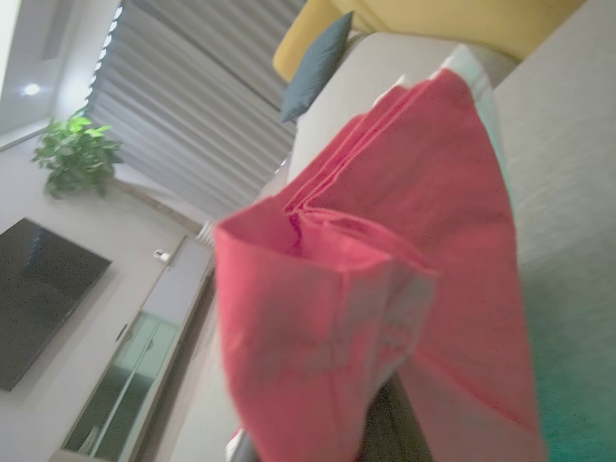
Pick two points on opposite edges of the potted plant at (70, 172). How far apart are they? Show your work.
Physical span ≈ 73.7 cm
Opposite edges: (58, 198), (93, 128)
Span in the image = √((93 − 58)² + (198 − 128)²) = 78 px
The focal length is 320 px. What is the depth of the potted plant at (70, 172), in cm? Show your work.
Distance from the camera = focal length × physical span ÷ span in the image = 320 × 73.7 ÷ 78 = 302.4 cm
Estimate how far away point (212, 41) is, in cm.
308.1
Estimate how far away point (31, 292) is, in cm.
213.6
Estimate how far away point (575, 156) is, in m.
0.183
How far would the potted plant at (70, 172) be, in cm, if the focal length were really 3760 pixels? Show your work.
Distance from the camera = focal length × physical span ÷ span in the image = 3760 × 73.7 ÷ 78 = 3552.7 cm
